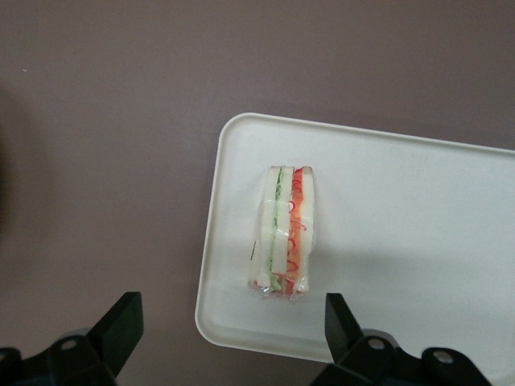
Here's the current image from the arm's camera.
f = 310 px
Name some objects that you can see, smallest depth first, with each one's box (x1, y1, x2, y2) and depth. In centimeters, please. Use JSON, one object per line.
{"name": "wrapped sandwich", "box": [249, 166, 314, 298], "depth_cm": 27.2}
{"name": "white tray", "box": [196, 113, 515, 384], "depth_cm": 35.0}

